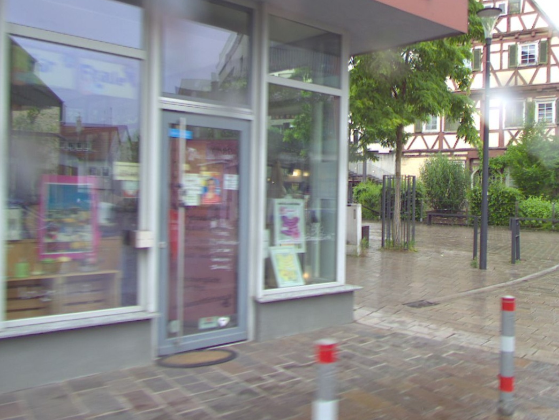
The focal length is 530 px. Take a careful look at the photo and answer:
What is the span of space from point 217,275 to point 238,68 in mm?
2210

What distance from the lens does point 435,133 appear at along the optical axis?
29.3 meters

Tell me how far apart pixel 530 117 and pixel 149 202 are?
23.0 metres

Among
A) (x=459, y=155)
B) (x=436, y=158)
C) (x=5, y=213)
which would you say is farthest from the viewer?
(x=459, y=155)

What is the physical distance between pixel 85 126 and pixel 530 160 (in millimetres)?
22831

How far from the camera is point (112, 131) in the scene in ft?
14.5

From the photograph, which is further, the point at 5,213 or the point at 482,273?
the point at 482,273

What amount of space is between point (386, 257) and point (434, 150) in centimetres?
1969

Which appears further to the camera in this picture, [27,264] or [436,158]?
[436,158]

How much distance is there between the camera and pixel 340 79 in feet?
20.0

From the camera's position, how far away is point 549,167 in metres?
23.1

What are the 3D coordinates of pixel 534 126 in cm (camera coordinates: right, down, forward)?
(1143, -360, 2347)

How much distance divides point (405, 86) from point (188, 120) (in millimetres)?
9127

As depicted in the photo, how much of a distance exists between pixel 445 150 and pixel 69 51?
88.9ft

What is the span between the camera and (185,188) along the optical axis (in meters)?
5.02

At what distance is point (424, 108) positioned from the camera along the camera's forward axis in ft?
38.7

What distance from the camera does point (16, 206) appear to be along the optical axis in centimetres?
421

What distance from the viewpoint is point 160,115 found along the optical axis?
4.67 metres

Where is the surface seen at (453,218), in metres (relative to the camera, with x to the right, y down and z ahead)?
(8.22, 0.39, 24.96)

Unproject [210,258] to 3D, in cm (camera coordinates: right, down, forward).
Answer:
(-78, 52, 604)

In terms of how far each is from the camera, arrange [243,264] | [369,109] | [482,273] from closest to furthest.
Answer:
[243,264] < [482,273] < [369,109]

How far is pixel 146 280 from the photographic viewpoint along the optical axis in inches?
303

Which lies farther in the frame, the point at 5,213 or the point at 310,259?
the point at 310,259
